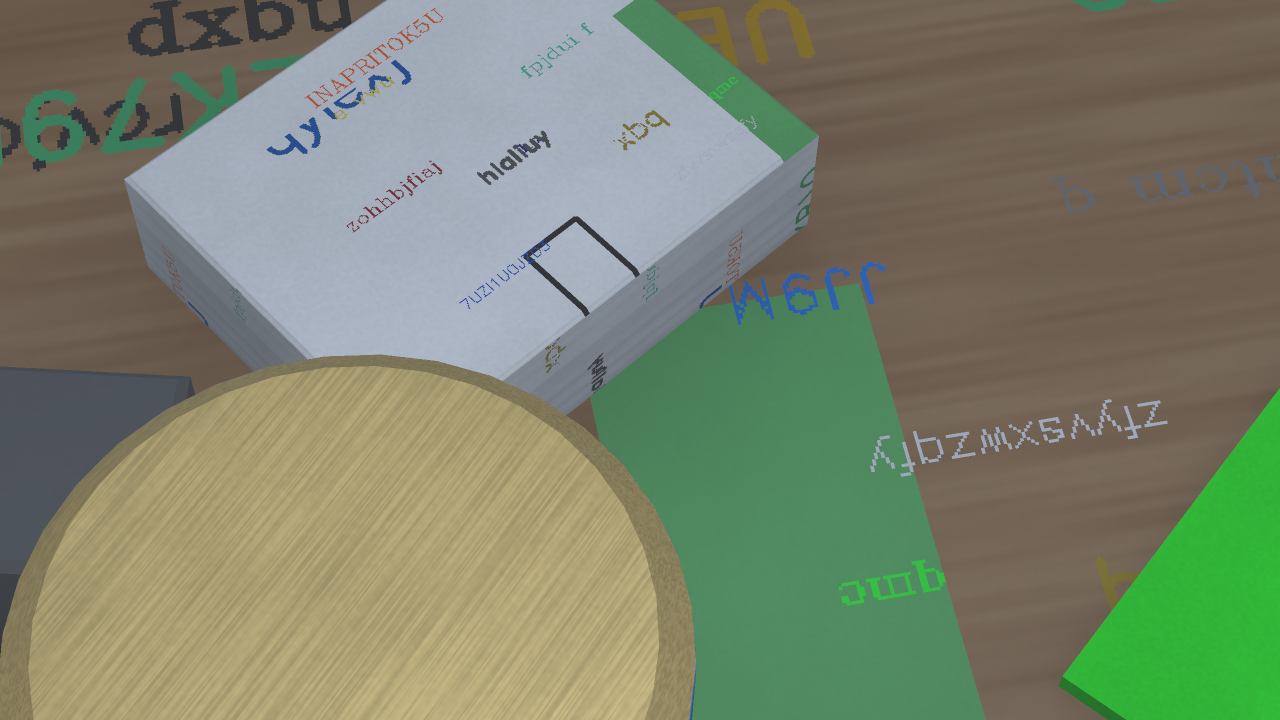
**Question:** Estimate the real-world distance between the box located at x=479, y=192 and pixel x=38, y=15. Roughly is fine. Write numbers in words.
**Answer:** ten centimetres

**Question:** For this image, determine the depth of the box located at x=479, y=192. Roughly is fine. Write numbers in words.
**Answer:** thirty-nine centimetres

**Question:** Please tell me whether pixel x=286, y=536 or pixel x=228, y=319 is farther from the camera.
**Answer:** pixel x=228, y=319

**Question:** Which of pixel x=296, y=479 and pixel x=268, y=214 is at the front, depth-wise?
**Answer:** pixel x=296, y=479

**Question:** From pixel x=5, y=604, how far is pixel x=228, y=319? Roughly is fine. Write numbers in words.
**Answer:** six centimetres

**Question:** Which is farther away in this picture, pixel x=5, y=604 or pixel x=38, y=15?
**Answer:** pixel x=38, y=15

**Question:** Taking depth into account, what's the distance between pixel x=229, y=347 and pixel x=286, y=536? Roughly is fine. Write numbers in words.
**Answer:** fifteen centimetres

